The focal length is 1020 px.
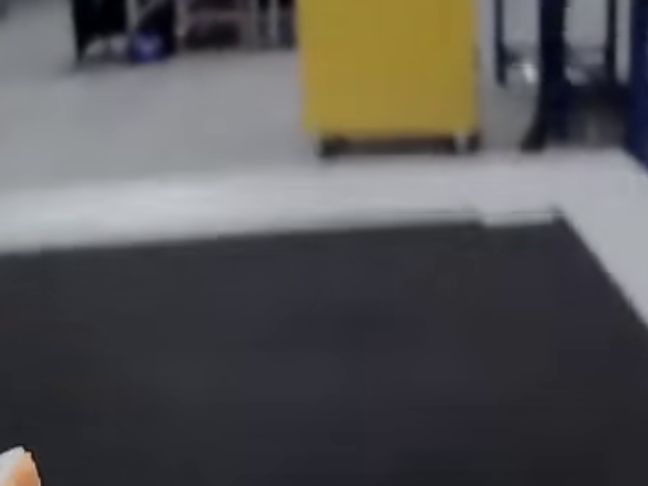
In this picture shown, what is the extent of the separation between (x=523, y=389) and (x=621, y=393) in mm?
59

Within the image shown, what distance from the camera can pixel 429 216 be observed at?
3.037ft

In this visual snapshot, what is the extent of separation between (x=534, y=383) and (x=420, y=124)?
11.136 ft

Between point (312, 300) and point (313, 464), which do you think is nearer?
point (313, 464)

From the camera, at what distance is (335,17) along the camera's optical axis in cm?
384.6

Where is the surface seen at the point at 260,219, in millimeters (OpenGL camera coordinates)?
(-60, 22, -952)

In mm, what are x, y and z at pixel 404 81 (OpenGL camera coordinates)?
(304, 628, -3894)

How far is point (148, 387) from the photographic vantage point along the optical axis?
631 millimetres

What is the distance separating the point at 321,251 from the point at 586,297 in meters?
0.24

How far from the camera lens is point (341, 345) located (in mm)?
675

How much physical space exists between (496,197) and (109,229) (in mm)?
375

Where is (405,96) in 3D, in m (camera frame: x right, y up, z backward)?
(0.313, 0.572, -3.913)

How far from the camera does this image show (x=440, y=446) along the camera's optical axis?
1.766ft

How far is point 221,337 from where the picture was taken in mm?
699

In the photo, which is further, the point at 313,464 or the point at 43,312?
the point at 43,312

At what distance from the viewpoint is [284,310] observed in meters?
0.74

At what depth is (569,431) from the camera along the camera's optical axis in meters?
0.54

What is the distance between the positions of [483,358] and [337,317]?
0.12 m

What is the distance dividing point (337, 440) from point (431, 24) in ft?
11.17

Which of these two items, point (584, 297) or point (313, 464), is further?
point (584, 297)

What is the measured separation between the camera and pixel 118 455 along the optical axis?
548 mm
